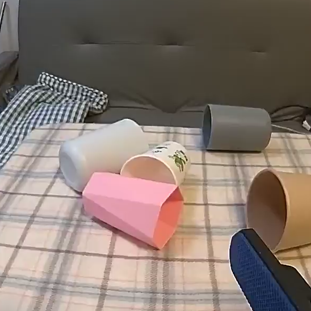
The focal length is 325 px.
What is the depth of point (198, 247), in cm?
32.5
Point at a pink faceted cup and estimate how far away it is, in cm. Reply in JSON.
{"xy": [133, 208], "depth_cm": 31.6}
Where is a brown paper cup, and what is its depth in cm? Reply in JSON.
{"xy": [299, 211], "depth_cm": 26.6}
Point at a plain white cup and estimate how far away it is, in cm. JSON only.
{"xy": [101, 150], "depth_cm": 39.5}
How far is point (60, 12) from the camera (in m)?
1.10
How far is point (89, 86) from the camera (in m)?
1.16
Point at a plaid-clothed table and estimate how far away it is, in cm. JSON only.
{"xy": [120, 308], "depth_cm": 26.3}
